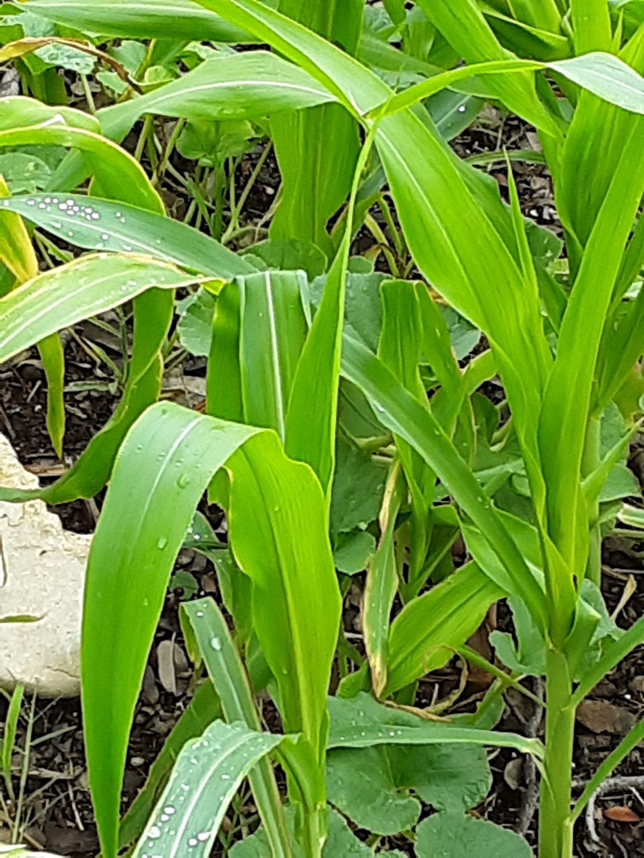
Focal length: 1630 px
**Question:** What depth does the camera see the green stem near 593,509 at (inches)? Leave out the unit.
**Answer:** 46.1

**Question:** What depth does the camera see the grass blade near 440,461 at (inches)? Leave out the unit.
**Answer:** 42.5

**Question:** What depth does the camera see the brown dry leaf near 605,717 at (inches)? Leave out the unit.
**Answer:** 55.3

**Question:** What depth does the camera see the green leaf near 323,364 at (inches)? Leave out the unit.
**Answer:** 37.9

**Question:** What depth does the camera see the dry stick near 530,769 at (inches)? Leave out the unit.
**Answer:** 52.4

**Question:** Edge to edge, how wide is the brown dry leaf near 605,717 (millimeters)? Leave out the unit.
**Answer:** 28

